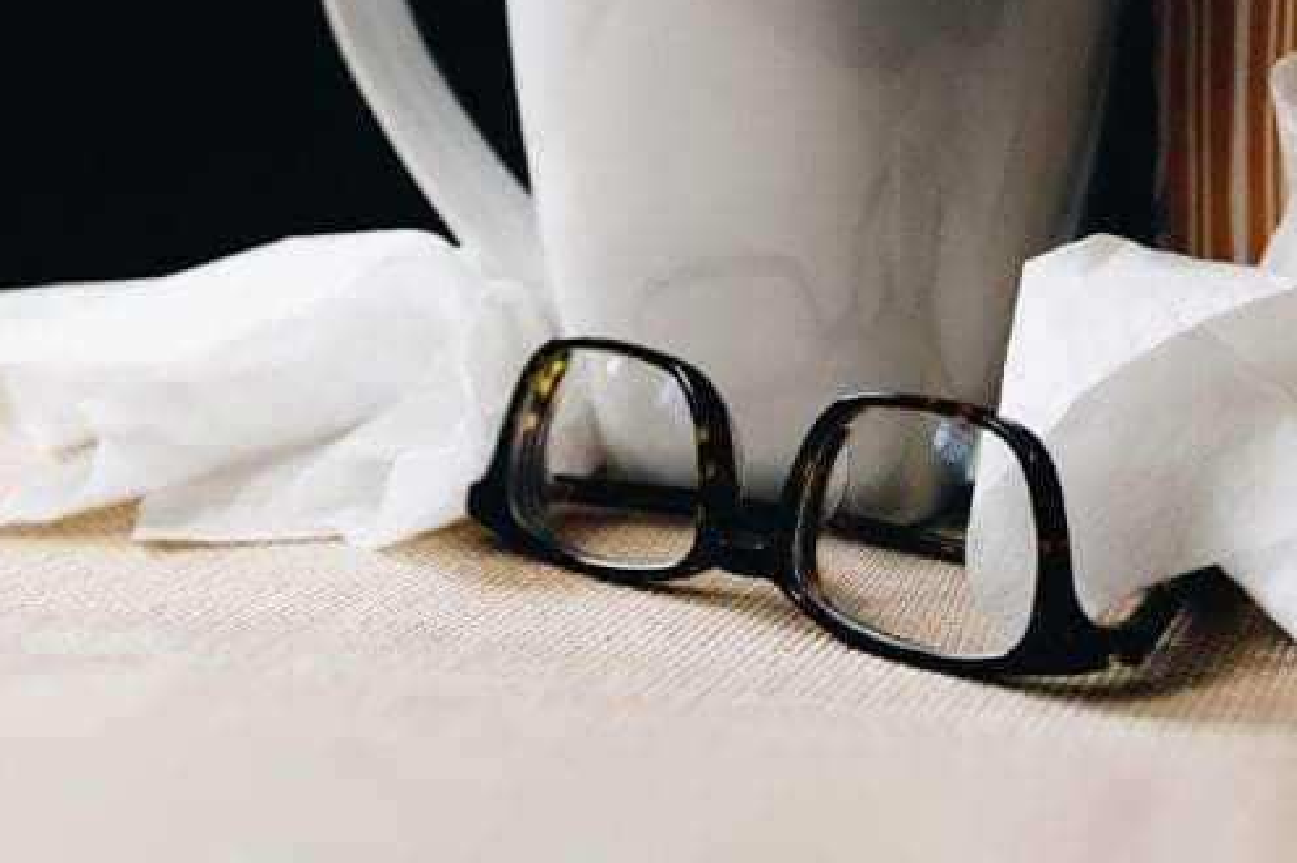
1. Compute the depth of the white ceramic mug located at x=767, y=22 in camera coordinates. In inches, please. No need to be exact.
Looking through the camera, the white ceramic mug located at x=767, y=22 is about 20 inches away.
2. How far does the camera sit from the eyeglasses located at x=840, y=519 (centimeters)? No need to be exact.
The distance between the lens and the eyeglasses located at x=840, y=519 is 53 centimeters.
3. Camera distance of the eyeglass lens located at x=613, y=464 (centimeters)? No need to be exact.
The eyeglass lens located at x=613, y=464 lies at roughly 55 centimeters from the camera.
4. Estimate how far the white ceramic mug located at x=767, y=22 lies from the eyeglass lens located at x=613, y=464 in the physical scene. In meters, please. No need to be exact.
Measured point to point, the eyeglass lens located at x=613, y=464 and the white ceramic mug located at x=767, y=22 are 0.09 meters apart.
